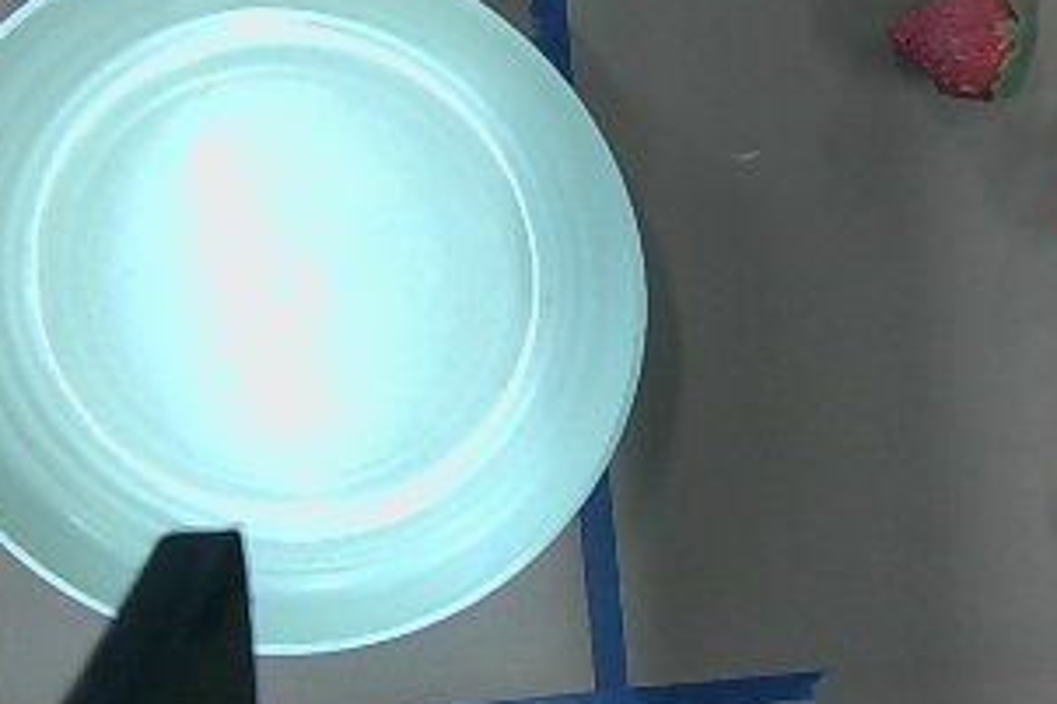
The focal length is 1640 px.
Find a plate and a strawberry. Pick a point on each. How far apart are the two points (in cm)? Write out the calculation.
Plate: at (267, 257), depth ≈ 44.8 cm
Strawberry: at (967, 40), depth ≈ 41.9 cm
Gap across the image ≈ 19.4 cm
Depth gap = 44.8 - 41.9 = 2.9 cm
Total distance = √(gap across the image² + depth gap²) = √(19.4² + 2.9²) = 19.6 cm
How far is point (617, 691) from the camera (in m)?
0.49
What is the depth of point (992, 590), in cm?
48.6
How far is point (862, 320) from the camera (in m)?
0.46
